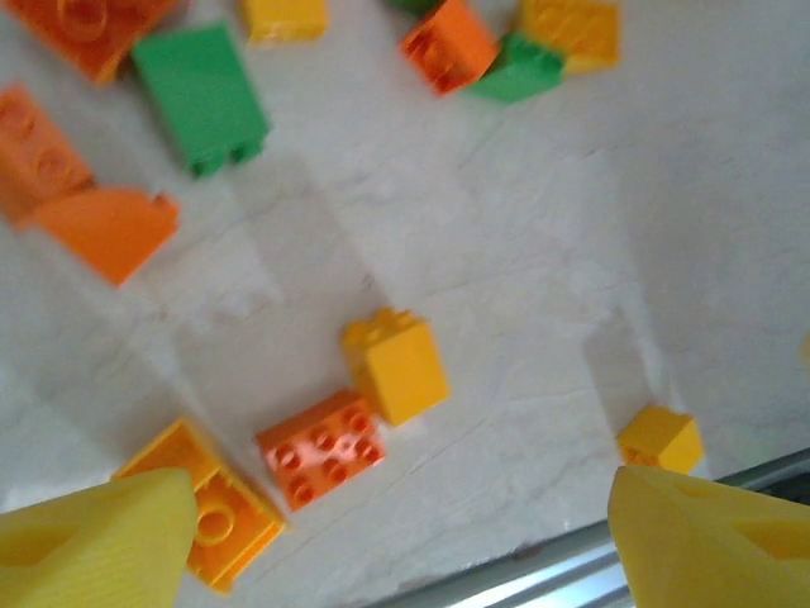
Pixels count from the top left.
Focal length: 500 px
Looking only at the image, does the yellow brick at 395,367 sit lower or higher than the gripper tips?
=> In the image, the yellow brick at 395,367 appears higher than the gripper tips.
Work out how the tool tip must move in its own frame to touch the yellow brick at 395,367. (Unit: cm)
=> Measured from the fingertips in the gripper frame, the yellow brick at 395,367 lies 0.1 centimetres to the left, 4.3 centimetres down and 10.8 centimetres forward.
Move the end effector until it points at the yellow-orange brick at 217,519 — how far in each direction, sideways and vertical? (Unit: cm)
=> Move the gripper 6.4 centimetres to the left and 7.1 centimetres down.
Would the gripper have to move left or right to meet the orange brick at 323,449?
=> Pretty sure it's left.
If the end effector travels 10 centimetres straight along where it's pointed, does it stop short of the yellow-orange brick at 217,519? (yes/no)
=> No
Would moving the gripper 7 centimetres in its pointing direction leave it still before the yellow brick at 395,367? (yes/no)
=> Yes
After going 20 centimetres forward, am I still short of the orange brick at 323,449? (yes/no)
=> No
